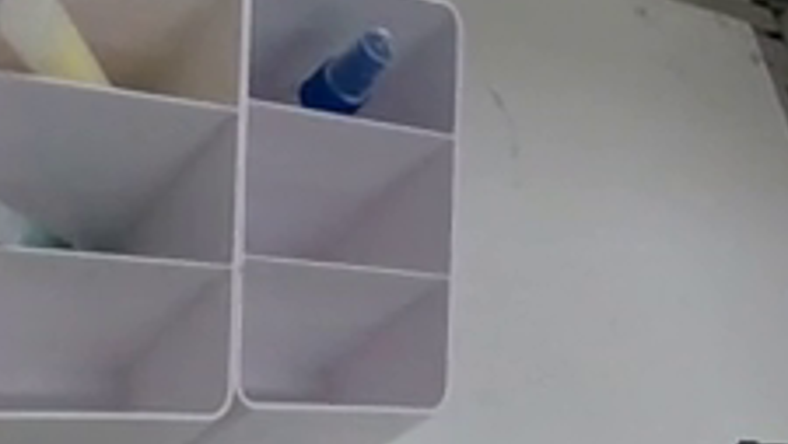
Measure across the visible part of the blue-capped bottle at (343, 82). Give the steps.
Real span ≈ 4.1 cm
Endpoints: (316, 110), (390, 36)
Span in pixels = √((390 - 316)² + (110 - 36)²) = 105 px
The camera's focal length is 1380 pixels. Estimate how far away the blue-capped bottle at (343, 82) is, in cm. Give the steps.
Depth = focal length · real span / span in pixels = 1380 · 4.1 / 105 = 53.9 cm
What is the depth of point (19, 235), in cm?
42.8
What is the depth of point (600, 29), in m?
0.839
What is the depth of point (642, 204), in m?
0.779
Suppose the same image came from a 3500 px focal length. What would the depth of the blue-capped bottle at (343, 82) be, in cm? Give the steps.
Depth = focal length · real span / span in pixels = 3500 · 4.1 / 105 = 136.7 cm
